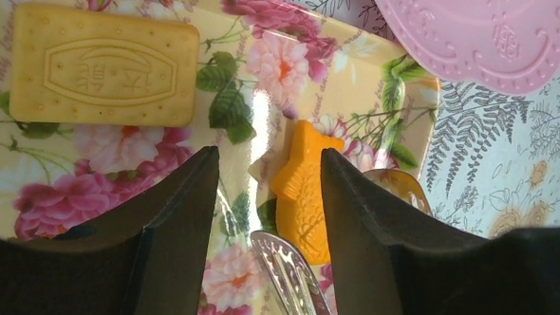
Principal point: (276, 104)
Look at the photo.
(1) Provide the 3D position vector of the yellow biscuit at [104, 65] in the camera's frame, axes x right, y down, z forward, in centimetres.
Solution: (-5.4, -1.2, 12.8)
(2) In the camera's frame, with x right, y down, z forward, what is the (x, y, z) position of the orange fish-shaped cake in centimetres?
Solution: (0.8, 3.3, 16.9)
